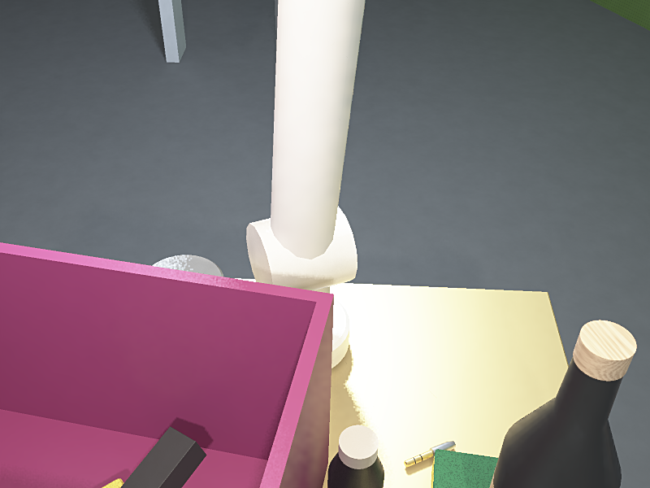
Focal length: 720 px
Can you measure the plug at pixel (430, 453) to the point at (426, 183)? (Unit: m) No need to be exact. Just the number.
1.62
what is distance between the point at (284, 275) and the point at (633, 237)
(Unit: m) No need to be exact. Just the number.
1.66
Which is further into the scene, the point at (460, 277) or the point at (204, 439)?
point at (460, 277)
